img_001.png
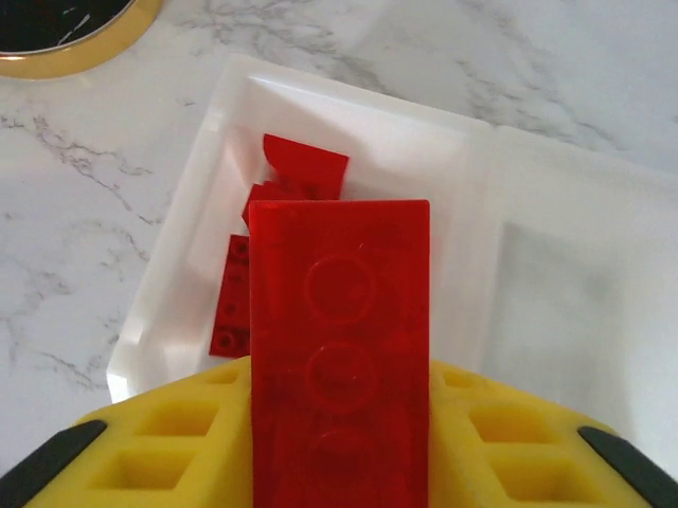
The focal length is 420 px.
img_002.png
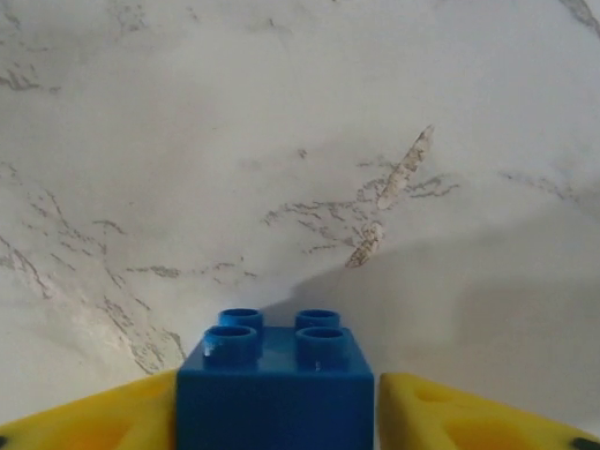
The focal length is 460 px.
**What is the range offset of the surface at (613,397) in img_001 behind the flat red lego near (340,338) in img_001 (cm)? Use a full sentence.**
Relative to the camera, the surface at (613,397) in img_001 is deeper than the flat red lego near (340,338) in img_001 by 16.1 cm.

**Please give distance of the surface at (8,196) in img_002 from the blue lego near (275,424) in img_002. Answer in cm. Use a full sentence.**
The distance of the surface at (8,196) in img_002 from the blue lego near (275,424) in img_002 is about 7.9 cm.

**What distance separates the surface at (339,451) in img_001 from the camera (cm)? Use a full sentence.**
Along the camera's viewing axis, the surface at (339,451) in img_001 is 7.3 cm out.

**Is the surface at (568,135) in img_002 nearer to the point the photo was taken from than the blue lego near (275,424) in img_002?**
No.

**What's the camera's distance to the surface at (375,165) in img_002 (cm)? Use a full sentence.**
The surface at (375,165) in img_002 appears at a camera distance of 10.3 cm.

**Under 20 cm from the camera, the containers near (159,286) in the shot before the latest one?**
Yes.

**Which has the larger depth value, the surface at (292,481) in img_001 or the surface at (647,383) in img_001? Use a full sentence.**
Comparing the surface at (647,383) in img_001 and the surface at (292,481) in img_001, the more distant object is the surface at (647,383) in img_001.

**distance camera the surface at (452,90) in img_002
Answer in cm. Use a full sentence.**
From where the picture was taken, the surface at (452,90) in img_002 is about 10.3 cm away.

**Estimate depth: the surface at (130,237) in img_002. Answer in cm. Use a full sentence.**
The camera is separated from the surface at (130,237) in img_002 by 10.2 cm.

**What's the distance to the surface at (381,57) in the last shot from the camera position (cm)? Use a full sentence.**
The surface at (381,57) in the last shot has a depth from the camera of 10.2 cm.

